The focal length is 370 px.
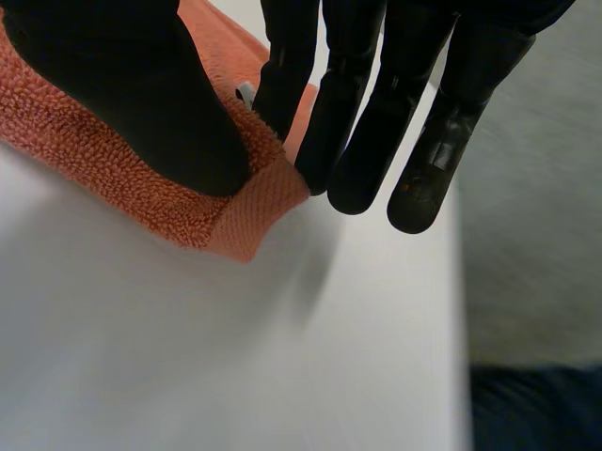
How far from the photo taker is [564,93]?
1.835 feet

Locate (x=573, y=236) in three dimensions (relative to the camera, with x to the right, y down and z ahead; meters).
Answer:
(0.524, 0.026, 0.697)

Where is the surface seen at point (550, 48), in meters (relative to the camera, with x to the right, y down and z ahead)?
(0.369, -0.254, 0.535)

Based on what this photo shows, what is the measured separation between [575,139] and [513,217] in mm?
182

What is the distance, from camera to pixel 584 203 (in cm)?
64.9

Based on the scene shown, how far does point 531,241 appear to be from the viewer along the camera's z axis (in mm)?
739

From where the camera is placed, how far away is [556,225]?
0.697 meters

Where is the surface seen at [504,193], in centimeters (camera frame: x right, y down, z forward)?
(39.2, -5.6, 69.8)

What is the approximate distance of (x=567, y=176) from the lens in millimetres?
631

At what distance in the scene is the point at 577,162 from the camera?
611 millimetres

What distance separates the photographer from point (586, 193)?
0.636 meters

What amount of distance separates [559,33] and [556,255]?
425 millimetres

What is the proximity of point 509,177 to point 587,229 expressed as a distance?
0.177 metres

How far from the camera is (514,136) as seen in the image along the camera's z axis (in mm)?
627

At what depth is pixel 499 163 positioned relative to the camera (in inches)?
26.20
